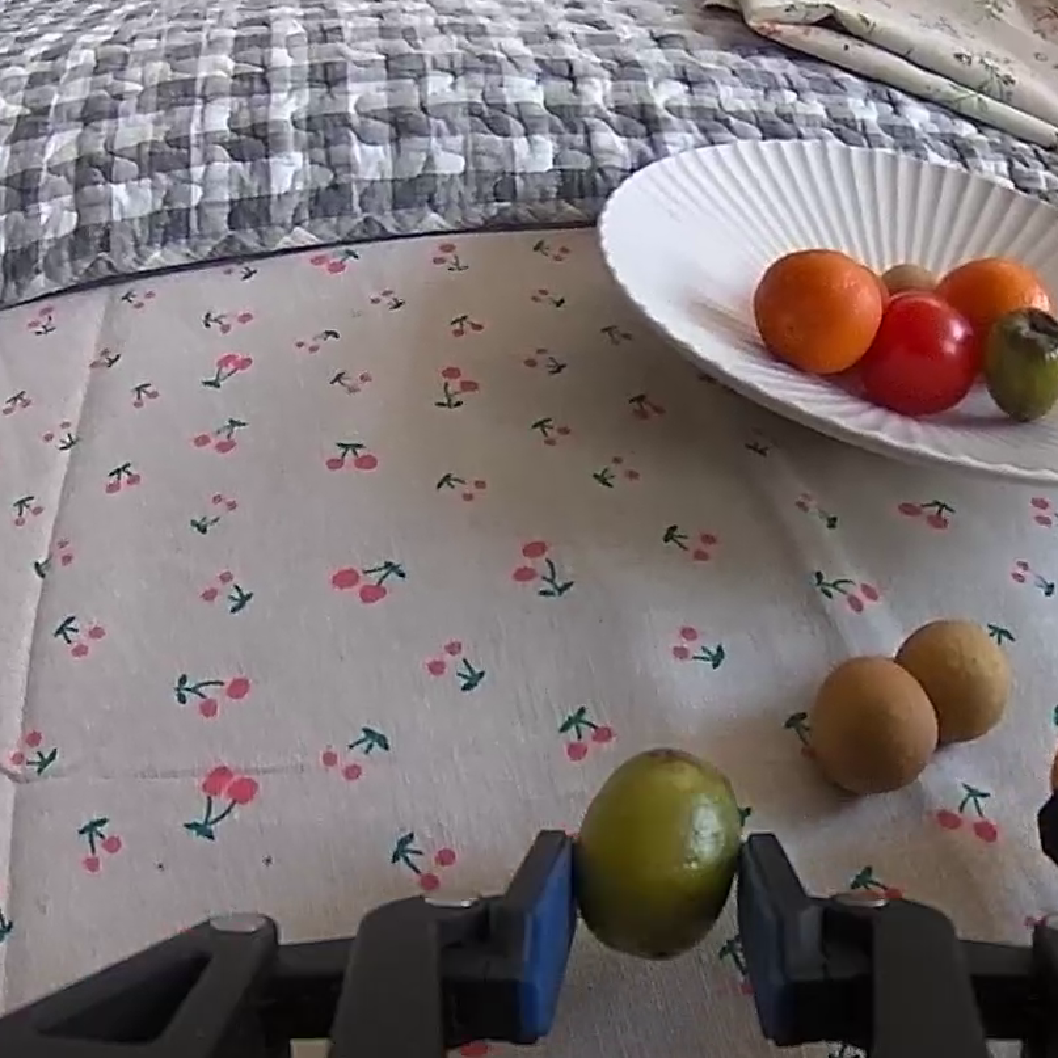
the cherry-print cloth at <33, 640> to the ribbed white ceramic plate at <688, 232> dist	9.4 in
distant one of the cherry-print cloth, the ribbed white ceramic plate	The ribbed white ceramic plate
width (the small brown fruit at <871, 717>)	1.1 in
